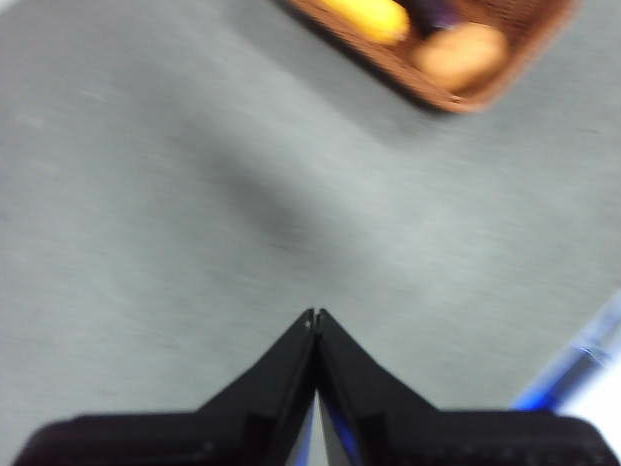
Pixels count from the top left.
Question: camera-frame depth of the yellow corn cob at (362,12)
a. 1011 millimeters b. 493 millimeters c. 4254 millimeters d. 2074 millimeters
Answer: b

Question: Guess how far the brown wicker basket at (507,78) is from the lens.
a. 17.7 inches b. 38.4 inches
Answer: a

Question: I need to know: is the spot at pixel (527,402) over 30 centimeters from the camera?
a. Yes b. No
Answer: a

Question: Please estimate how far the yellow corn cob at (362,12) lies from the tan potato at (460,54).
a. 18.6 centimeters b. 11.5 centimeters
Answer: b

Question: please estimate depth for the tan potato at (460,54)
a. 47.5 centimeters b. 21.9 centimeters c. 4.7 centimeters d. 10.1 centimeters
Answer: a

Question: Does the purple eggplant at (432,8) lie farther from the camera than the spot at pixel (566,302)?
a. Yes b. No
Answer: a

